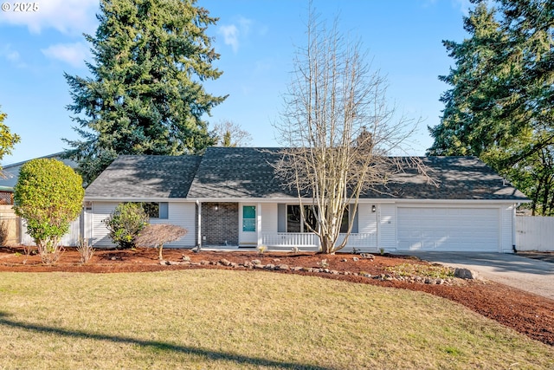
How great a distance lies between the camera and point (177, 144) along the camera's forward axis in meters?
24.2

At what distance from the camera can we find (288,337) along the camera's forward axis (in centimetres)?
491

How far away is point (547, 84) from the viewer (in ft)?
50.3

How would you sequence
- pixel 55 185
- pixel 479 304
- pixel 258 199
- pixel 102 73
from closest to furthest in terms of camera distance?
pixel 479 304, pixel 55 185, pixel 258 199, pixel 102 73

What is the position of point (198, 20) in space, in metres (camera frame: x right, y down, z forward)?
(-6.77, -14.21, 29.12)

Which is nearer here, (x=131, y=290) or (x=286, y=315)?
(x=286, y=315)

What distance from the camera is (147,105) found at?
23.2 metres

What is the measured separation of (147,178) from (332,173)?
9.82m

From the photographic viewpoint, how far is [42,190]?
11586 mm

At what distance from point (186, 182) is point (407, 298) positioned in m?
12.1

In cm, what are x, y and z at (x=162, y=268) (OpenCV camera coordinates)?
(-332, 240, 974)

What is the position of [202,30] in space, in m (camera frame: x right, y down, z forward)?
(-6.24, -12.99, 28.42)

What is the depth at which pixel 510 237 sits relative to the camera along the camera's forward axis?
48.1 feet

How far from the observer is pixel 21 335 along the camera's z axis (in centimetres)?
488

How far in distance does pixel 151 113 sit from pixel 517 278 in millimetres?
21600

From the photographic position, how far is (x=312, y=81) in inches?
465

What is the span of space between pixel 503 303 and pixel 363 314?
3049 mm

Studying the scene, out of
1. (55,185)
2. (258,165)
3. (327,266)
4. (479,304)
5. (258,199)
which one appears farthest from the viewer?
(258,165)

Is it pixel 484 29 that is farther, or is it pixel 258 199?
pixel 484 29

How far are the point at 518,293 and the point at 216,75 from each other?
1004 inches

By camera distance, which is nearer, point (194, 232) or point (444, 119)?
point (194, 232)

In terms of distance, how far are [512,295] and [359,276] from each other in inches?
131

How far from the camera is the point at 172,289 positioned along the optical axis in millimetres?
7438
